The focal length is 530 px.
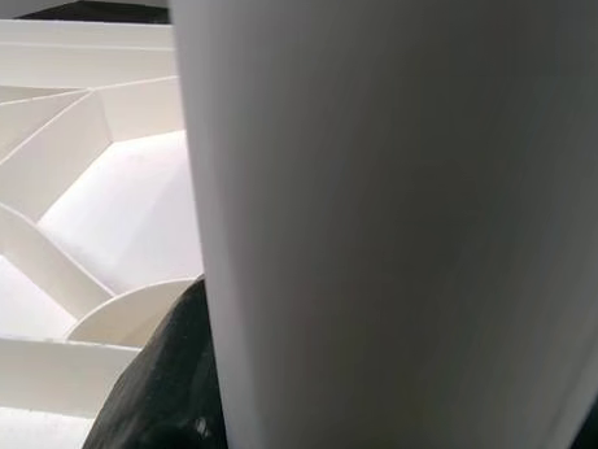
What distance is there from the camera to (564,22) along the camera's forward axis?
0.138 feet

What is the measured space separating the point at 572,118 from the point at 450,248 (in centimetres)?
1.6

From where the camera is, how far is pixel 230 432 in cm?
6.2

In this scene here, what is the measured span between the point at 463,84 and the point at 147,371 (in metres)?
0.048

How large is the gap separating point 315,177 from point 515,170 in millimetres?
18

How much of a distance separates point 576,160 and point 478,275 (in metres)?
0.014

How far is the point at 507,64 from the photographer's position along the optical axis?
0.142ft

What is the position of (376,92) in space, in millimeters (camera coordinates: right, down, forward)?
(7, -12, 46)

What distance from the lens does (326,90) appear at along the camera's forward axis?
0.047 m

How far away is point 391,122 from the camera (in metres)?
0.047

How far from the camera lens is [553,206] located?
0.049 metres

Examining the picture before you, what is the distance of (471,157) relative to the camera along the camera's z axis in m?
0.047

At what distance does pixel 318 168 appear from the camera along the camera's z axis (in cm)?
5.0

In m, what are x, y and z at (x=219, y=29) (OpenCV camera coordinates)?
(-0.007, -0.018, 0.048)

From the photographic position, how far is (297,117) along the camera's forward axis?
0.160 feet

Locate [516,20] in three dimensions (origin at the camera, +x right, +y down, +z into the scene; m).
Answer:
(0.018, -0.017, 0.042)

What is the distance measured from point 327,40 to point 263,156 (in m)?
0.013
